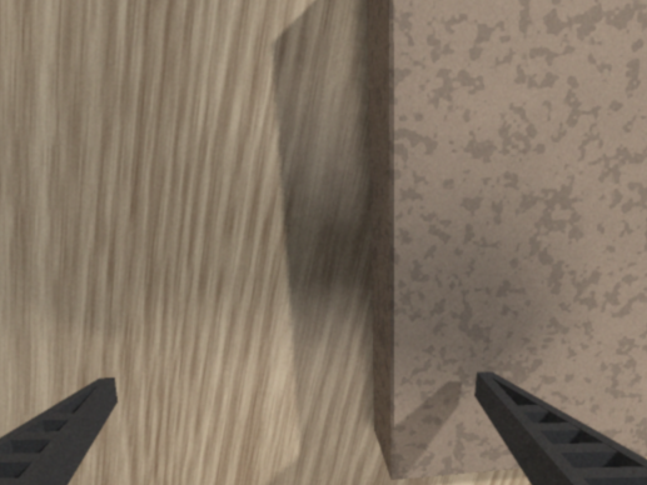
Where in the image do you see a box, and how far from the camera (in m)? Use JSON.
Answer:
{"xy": [531, 200], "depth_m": 0.111}

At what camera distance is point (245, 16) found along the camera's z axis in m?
0.117

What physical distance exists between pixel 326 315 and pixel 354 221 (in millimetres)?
29

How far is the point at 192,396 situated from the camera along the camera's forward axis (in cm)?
14.0

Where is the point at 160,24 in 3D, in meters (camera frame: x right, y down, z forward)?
(-0.040, -0.053, 0.115)

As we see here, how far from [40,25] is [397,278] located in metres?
0.105

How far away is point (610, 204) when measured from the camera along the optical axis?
113 mm

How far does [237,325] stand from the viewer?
136 mm

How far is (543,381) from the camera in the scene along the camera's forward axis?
12.4 centimetres

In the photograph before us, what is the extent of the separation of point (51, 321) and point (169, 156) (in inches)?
2.33

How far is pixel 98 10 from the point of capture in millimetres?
113

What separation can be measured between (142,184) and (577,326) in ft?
0.388

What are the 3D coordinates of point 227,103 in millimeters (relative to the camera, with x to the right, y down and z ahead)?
(-25, -36, 121)

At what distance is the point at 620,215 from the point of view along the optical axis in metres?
0.114

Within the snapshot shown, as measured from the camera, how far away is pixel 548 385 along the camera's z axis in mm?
124
